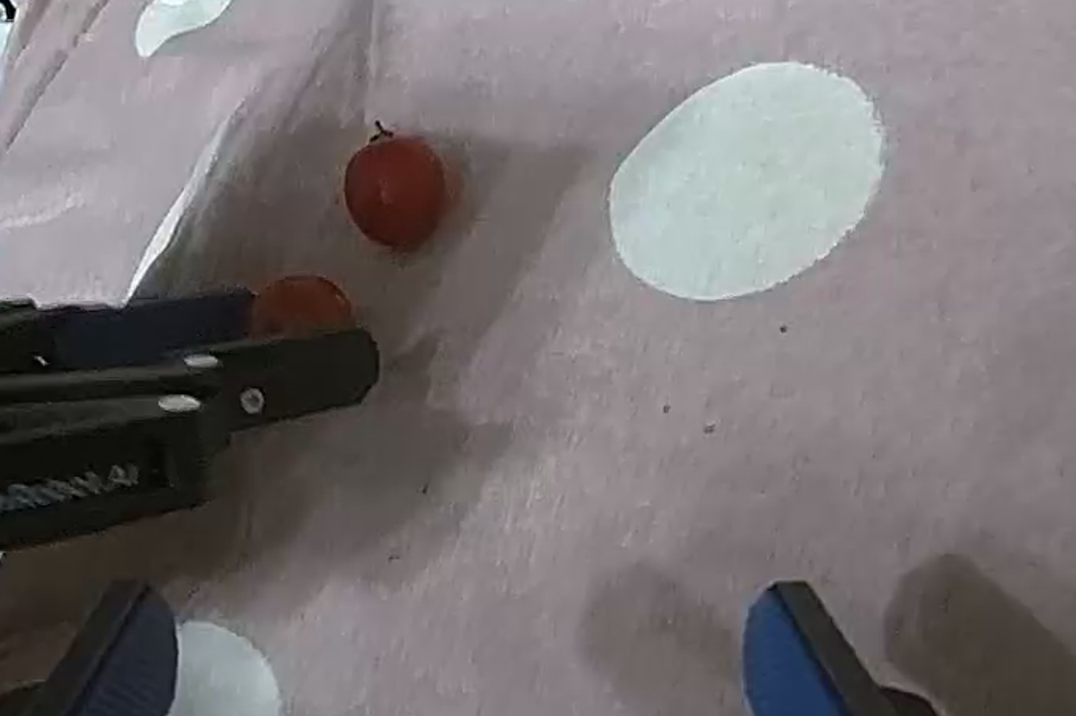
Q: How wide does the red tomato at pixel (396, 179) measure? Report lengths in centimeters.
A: Around 3.0 centimeters
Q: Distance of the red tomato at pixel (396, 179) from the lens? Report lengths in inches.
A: Around 10.2 inches
